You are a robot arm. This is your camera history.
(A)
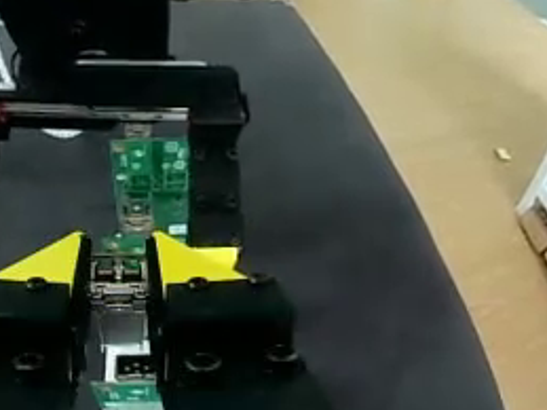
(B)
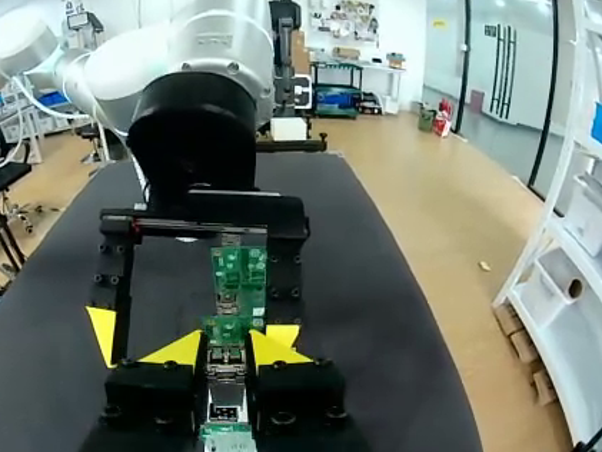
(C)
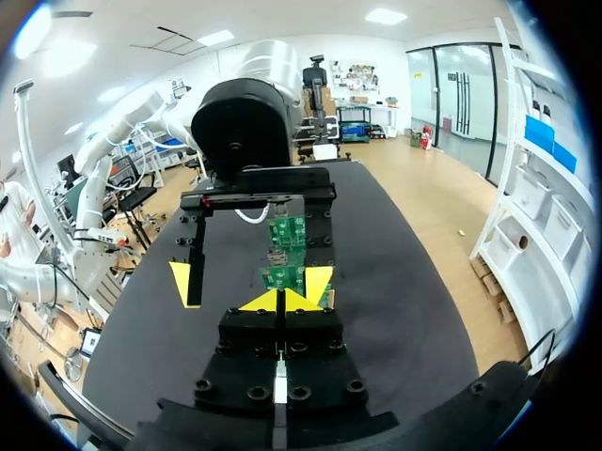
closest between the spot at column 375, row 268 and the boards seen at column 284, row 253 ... boards seen at column 284, row 253
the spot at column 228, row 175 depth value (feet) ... 0.5
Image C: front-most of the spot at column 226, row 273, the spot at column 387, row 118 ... spot at column 226, row 273
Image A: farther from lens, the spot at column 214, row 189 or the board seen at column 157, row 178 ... board seen at column 157, row 178
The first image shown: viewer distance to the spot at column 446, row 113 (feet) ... 6.1
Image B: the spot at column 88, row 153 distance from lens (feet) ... 8.7
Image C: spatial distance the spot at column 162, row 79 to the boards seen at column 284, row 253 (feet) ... 16.1
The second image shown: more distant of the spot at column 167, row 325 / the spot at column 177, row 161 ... spot at column 167, row 325
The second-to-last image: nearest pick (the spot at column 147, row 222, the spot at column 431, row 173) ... spot at column 147, row 222
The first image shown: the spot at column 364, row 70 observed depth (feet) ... 6.7
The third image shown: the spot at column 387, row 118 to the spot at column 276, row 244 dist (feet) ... 14.6
